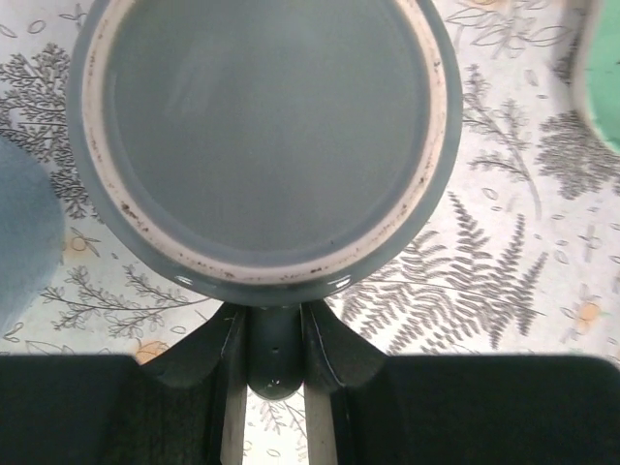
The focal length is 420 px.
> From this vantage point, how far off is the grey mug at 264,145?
10.0 centimeters.
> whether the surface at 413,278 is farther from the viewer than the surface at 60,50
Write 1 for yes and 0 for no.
1
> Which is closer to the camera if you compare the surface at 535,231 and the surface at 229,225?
The surface at 229,225.
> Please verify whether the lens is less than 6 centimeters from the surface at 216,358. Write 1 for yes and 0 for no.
0
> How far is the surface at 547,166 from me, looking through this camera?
22.5 centimeters.
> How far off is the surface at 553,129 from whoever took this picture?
22.1 centimeters.
